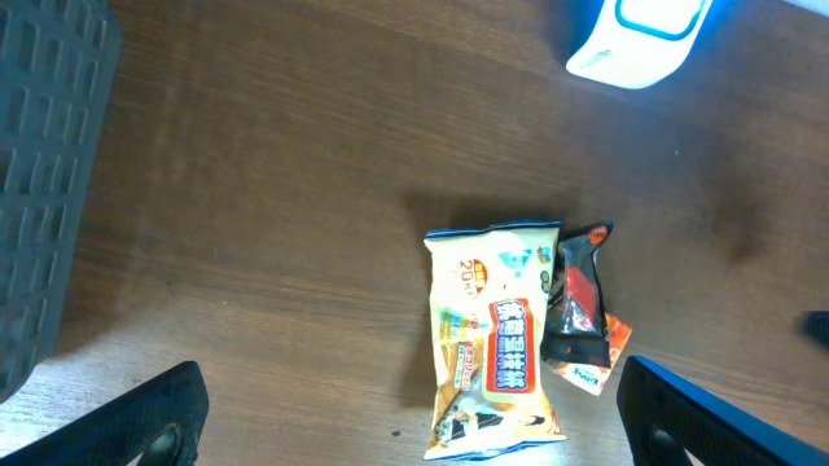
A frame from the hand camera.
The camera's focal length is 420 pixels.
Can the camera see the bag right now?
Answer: Yes.
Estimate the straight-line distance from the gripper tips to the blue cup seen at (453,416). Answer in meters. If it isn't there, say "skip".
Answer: skip
